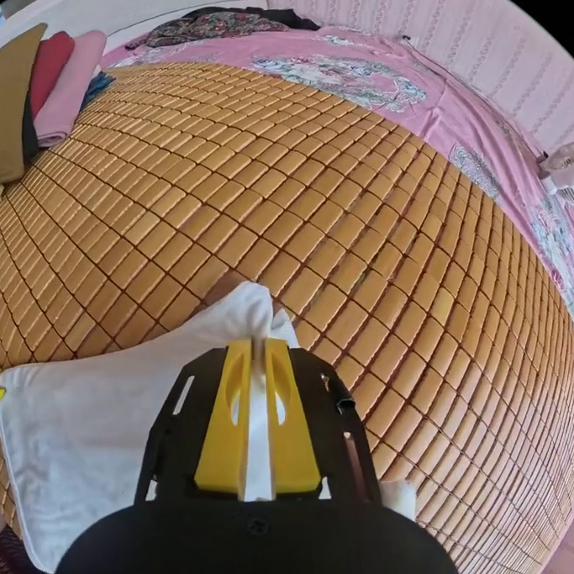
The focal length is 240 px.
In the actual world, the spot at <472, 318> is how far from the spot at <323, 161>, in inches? 9.9 in
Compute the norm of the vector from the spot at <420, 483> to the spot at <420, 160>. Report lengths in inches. 16.3 in
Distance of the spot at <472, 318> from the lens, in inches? 8.8 in
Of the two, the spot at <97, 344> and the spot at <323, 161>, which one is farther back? the spot at <323, 161>
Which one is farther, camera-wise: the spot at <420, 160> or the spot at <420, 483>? the spot at <420, 160>
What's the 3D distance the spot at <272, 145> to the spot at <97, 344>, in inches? 11.9 in
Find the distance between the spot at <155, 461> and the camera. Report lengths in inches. 1.9 in
